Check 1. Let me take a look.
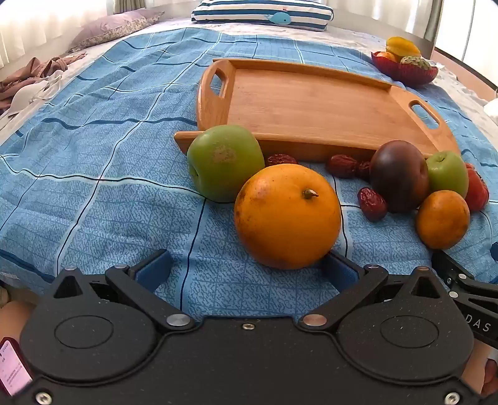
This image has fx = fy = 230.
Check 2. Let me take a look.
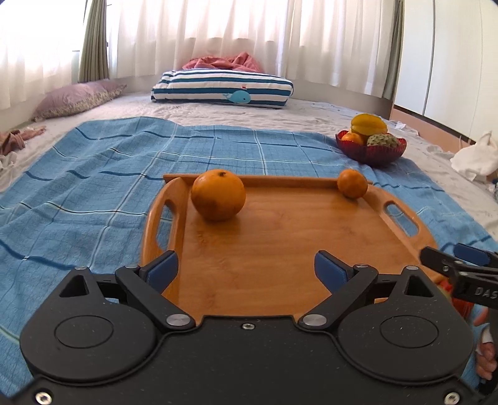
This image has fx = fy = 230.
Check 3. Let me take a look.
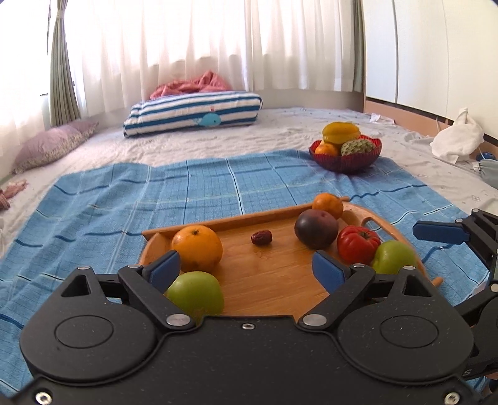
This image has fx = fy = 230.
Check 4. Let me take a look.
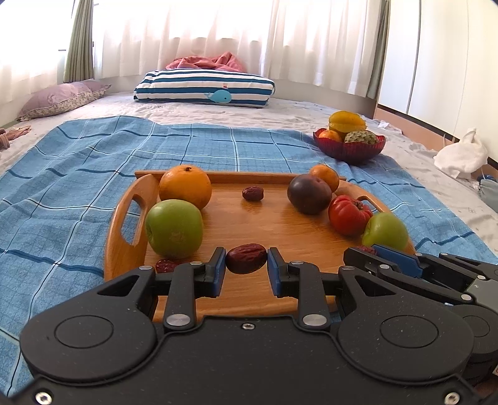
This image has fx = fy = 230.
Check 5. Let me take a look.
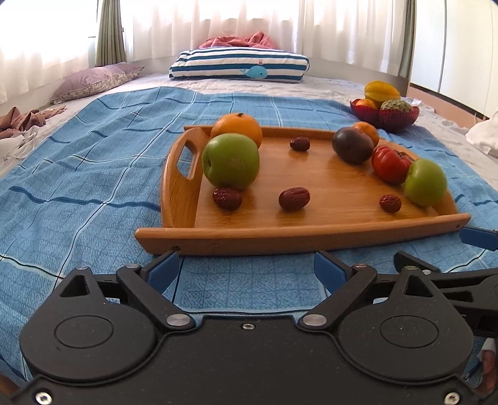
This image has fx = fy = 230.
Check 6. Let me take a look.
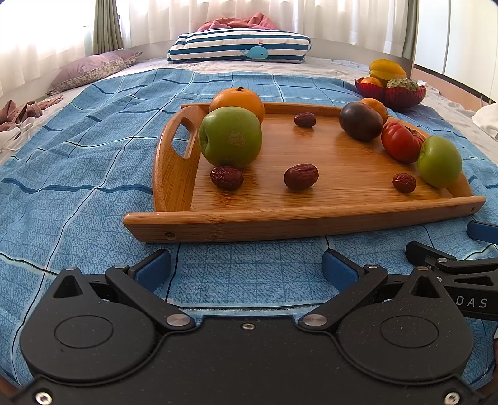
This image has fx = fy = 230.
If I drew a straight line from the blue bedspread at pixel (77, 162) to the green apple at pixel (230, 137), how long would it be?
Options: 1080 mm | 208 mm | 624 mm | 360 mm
208 mm
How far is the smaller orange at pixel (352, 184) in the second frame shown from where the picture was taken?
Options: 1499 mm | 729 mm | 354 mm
354 mm
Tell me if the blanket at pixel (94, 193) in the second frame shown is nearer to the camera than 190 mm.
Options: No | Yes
No
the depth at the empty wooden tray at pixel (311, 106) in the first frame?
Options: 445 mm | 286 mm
286 mm
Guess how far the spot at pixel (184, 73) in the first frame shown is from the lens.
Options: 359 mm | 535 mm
359 mm
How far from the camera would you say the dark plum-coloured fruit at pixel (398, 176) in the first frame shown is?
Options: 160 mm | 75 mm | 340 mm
160 mm
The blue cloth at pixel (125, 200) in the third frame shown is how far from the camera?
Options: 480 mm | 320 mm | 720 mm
480 mm
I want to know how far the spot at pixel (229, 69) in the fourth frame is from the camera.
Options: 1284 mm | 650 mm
1284 mm
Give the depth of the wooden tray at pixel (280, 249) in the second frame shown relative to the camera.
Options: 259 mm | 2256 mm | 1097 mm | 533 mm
259 mm
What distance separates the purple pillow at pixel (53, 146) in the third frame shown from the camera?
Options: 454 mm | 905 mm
905 mm
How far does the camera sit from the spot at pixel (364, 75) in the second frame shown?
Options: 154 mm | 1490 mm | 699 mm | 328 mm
1490 mm
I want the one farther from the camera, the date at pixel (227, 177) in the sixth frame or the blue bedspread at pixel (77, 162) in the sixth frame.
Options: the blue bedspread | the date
the blue bedspread
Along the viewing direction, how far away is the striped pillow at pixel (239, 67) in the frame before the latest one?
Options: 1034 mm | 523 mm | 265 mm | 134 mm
1034 mm
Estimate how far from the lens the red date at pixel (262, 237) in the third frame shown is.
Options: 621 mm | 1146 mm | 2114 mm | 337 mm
337 mm
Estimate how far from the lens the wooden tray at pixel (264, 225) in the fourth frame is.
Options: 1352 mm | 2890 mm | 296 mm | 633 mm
296 mm
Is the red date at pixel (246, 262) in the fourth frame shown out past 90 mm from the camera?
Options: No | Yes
Yes
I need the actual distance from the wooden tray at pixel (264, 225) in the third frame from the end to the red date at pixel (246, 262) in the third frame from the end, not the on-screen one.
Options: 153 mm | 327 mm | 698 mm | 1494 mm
153 mm
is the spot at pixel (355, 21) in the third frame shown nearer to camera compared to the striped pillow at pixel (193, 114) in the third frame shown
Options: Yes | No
No
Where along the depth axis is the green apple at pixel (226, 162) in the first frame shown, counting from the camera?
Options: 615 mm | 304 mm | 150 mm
150 mm
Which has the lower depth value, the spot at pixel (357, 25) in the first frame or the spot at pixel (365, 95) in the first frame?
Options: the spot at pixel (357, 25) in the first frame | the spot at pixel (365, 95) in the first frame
the spot at pixel (365, 95) in the first frame
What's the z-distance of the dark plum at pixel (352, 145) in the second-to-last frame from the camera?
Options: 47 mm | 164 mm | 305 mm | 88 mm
305 mm
